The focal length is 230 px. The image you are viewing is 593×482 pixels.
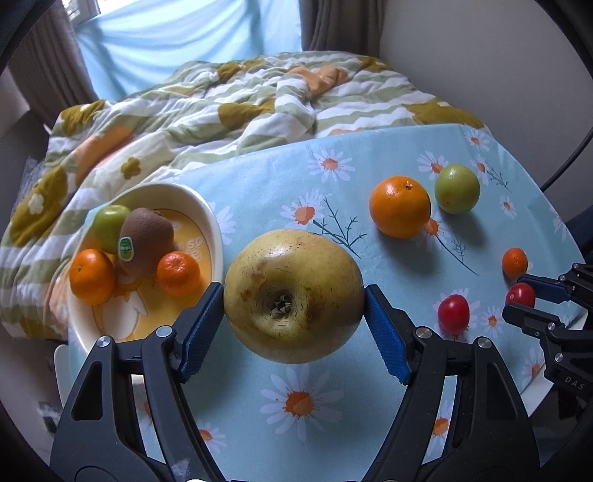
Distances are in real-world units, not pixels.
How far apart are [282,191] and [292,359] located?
0.583ft

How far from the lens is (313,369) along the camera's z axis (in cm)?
15.1

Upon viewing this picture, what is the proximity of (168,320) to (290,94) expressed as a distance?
0.639m

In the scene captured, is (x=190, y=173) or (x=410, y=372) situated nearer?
(x=410, y=372)

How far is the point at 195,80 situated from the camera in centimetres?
76.8

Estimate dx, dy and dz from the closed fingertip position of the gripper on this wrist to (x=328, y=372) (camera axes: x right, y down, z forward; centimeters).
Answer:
(2.7, 7.8, 1.9)

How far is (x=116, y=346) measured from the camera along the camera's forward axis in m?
0.060

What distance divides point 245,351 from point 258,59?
1130 millimetres

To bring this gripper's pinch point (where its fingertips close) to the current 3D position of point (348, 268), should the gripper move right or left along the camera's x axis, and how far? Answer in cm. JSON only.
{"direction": "right", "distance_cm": 2.4}

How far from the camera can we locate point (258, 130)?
18.55 inches

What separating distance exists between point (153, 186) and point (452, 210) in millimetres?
317

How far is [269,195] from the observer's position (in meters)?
0.237

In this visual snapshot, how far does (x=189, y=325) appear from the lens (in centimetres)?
7.6

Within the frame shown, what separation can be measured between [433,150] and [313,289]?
0.974 ft

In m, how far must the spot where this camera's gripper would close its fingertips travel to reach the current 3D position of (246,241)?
0.094

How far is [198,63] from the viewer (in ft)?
2.870

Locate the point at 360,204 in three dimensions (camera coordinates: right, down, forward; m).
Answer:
(0.067, -0.023, 0.227)

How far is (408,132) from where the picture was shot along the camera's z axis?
291 mm

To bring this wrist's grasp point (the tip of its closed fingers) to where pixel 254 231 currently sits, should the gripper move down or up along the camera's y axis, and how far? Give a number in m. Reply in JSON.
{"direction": "up", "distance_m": 0.030}

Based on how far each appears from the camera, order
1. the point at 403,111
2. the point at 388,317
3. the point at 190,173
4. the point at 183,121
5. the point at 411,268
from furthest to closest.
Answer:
the point at 183,121 > the point at 403,111 > the point at 190,173 > the point at 411,268 > the point at 388,317

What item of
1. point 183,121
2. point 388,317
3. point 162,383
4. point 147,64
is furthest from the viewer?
point 147,64

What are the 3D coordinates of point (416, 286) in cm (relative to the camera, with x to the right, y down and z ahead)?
(10.9, 5.4, 18.0)

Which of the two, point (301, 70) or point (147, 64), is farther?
point (147, 64)

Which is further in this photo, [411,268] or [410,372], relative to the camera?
[411,268]

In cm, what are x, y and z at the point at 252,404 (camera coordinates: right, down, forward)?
(-3.3, 13.9, 13.7)

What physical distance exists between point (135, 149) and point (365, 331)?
27.61 inches

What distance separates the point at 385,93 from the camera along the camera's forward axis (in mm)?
669
